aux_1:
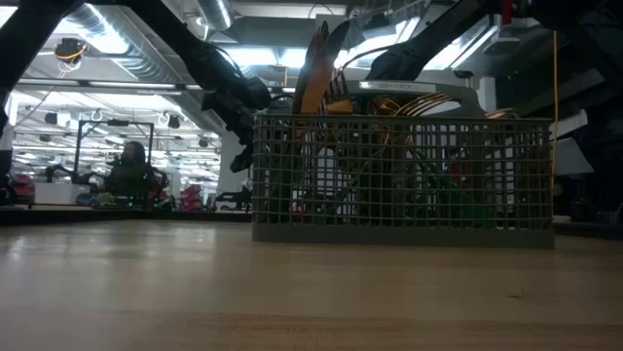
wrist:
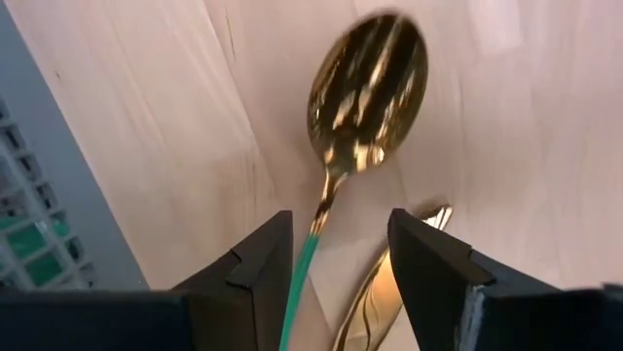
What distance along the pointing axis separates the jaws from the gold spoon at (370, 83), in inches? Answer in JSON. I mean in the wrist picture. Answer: {"estimate_in": 0.2}
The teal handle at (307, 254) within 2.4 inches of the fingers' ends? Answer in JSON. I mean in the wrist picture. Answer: {"estimate": true}
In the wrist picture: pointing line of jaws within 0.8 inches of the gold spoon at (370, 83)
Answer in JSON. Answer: {"estimate": false}
